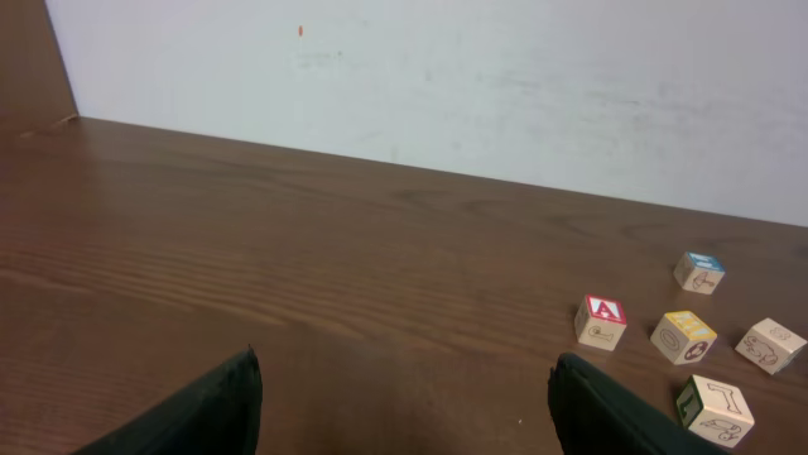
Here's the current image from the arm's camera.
I need the approach-axis distance from the fingertips to the block seen at [713, 411].
A) 11.4 centimeters
B) 31.9 centimeters
C) 19.0 centimeters
D) 6.8 centimeters

A

How far laterally do the gripper fingers have to travel to be aligned with the block seen at [713, 411]?
A) 20.0 centimeters left
B) 20.0 centimeters right

B

How far is the block seen at [713, 411] displaced vertically from the end effector's aim, in the end effector frame?
A) 15.0 centimeters down
B) 15.0 centimeters up

A

